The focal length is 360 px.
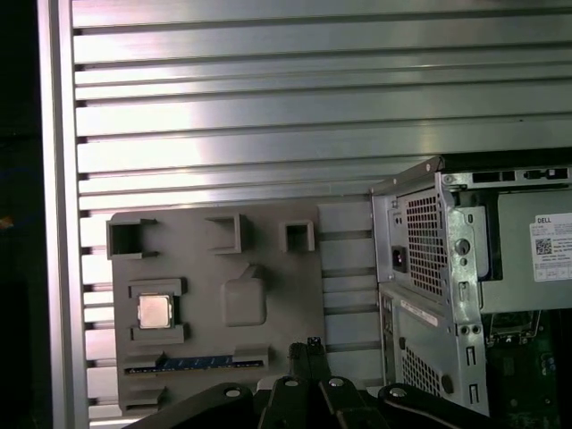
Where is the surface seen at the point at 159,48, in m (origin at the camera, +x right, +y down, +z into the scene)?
(-0.138, -0.190, 0.387)

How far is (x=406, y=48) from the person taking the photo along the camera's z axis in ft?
1.284

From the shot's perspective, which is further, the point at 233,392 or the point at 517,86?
the point at 517,86

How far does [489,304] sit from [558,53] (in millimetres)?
344

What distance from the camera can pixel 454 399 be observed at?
0.217 meters

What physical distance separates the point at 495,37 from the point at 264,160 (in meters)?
0.293

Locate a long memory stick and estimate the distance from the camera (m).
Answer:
(191, 364), 0.353 m

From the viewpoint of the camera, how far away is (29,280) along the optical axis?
122.3 cm

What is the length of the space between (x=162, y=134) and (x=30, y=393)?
1293 mm

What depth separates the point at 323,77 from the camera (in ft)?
1.277

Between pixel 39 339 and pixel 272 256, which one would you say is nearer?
pixel 272 256

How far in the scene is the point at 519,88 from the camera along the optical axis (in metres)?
0.392

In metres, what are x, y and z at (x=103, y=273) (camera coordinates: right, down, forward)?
(-0.195, 0.057, 0.378)

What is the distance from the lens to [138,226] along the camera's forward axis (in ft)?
1.230

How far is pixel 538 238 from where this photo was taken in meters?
0.226

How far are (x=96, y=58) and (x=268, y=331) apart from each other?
0.351 m

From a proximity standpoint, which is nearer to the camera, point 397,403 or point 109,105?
point 397,403

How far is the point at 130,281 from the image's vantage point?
1.189 feet
